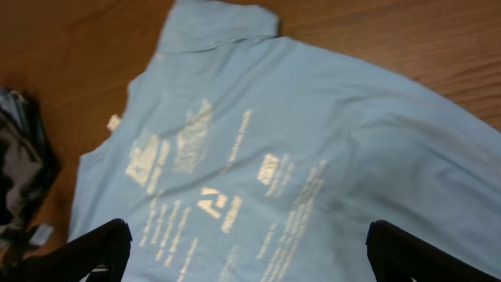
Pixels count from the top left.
I want to know the distance between the gripper fingertips and the light blue T-shirt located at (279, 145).
Answer:
Approximately 247 mm.
